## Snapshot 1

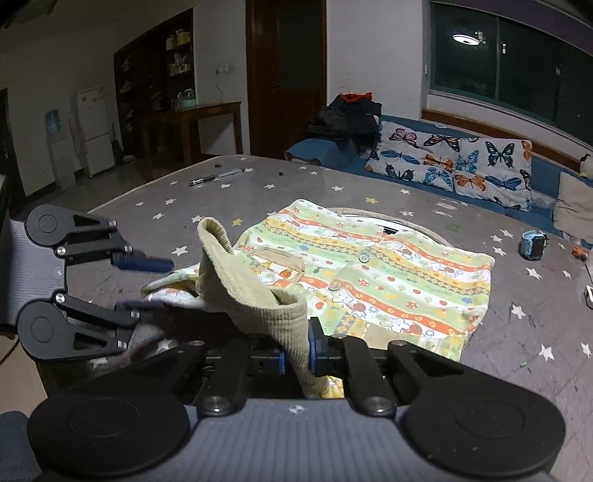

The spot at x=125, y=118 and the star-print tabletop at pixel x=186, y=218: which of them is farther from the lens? the spot at x=125, y=118
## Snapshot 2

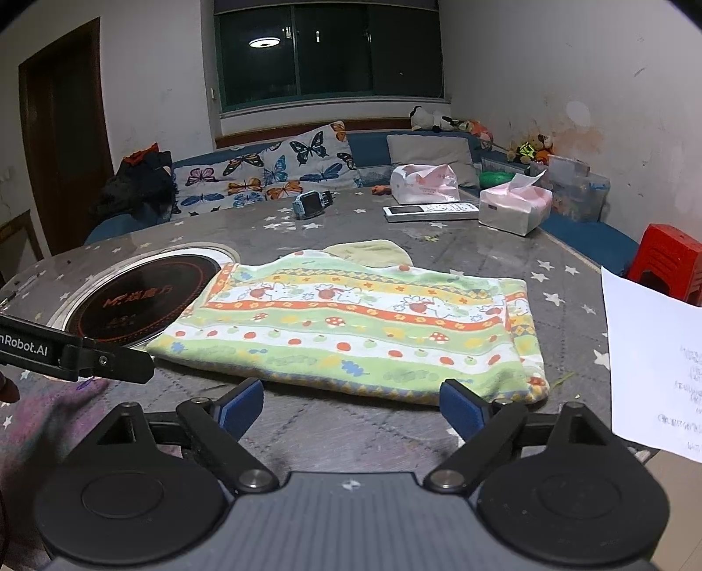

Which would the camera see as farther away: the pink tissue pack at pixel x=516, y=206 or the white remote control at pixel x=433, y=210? the white remote control
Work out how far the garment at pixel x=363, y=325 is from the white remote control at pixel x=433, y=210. approximately 32.3 cm
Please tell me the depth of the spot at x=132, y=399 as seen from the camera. approximately 20.8 cm
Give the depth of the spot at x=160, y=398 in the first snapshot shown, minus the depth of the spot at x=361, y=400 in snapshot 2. -15.5 cm
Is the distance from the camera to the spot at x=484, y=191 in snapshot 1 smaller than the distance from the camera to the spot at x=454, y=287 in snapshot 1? no
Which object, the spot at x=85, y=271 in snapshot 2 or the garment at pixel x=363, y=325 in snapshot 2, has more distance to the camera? the spot at x=85, y=271 in snapshot 2
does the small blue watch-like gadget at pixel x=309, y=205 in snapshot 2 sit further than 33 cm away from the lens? yes
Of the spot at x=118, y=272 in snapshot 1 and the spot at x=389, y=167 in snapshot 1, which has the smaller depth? the spot at x=118, y=272 in snapshot 1
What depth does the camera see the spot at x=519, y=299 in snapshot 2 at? approximately 26.3 cm
